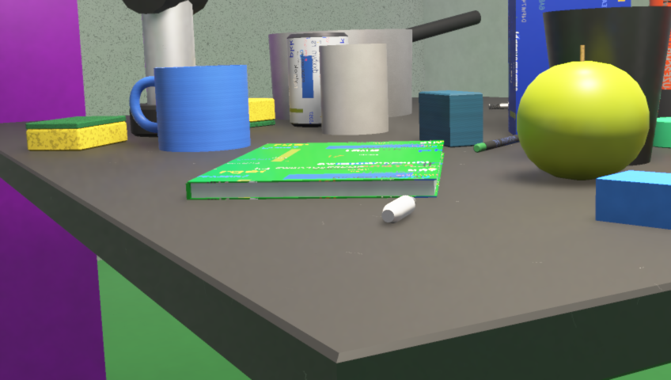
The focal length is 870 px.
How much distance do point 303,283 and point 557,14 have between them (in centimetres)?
36.1

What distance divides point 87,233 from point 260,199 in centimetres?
10.9

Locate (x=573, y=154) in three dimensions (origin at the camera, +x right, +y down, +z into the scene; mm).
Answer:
(142, -21, 518)

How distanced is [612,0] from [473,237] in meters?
0.491

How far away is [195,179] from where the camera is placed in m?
0.532

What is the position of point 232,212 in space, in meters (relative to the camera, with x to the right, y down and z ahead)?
(-0.057, 0.012, 0.477)

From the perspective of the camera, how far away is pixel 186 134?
797mm

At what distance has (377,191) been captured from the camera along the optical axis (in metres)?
0.509

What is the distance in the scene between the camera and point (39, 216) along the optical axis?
66.89 inches

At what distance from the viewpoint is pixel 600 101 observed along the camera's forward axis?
0.509 m

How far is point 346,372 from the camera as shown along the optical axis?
9.66 inches

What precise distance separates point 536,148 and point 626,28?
11.9 cm

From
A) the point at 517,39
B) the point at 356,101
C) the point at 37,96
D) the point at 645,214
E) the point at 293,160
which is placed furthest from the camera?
the point at 37,96

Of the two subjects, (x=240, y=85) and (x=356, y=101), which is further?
(x=356, y=101)

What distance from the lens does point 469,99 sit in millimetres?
759

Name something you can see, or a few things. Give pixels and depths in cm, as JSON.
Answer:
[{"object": "mug", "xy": [197, 108], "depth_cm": 79.2}, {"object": "book", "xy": [326, 172], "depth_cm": 54.4}, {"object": "plug", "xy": [399, 209], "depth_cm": 42.7}]

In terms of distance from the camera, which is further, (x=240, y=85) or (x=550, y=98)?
(x=240, y=85)

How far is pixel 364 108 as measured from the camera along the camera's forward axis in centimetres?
91.1
